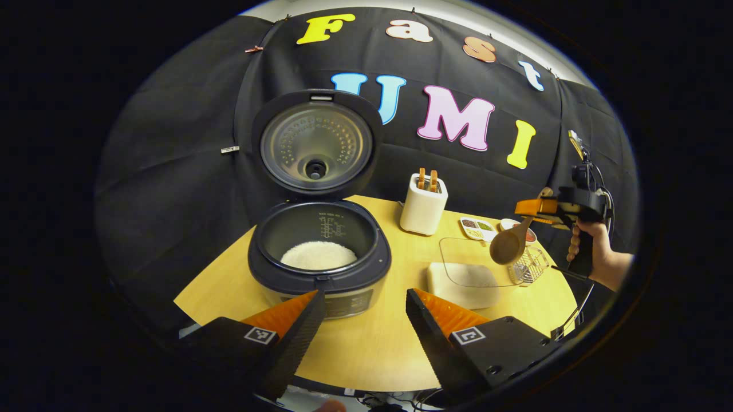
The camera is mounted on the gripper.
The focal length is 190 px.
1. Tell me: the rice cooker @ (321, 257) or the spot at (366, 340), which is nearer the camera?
Looks like the spot at (366, 340).
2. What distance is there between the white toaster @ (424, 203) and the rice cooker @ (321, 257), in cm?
33 centimetres
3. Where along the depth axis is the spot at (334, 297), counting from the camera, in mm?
That's 211 millimetres.
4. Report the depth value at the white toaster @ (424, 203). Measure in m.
The depth is 0.52 metres.
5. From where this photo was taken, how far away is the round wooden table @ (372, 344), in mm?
Its depth is about 238 millimetres.
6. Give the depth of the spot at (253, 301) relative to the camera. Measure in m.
Close to 0.28 metres.
